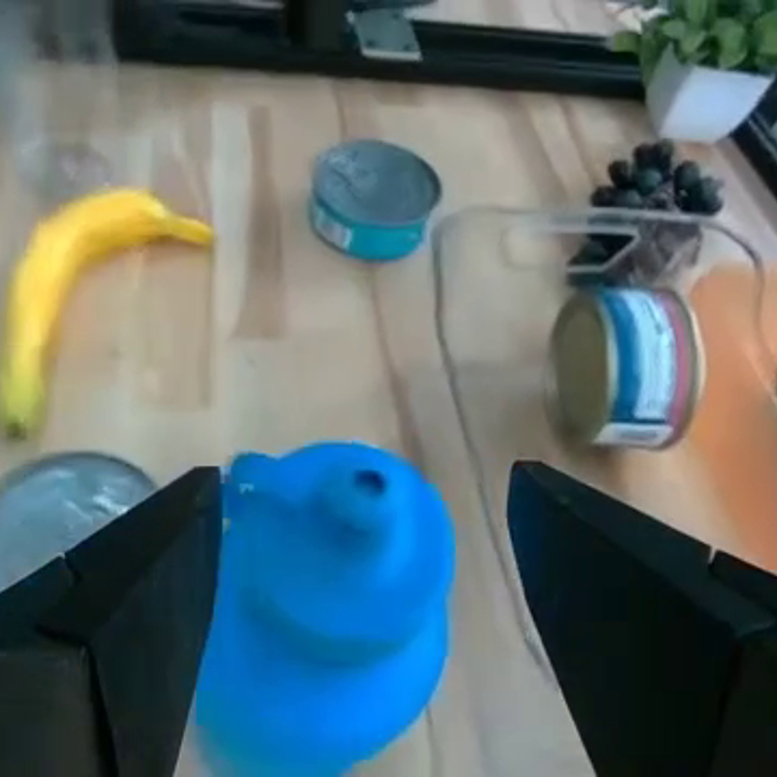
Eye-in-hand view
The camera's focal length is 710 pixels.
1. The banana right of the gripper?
No.
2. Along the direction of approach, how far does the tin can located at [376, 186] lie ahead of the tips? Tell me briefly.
Around 374 millimetres to go.
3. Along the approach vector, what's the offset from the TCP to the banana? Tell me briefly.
322 millimetres or so.
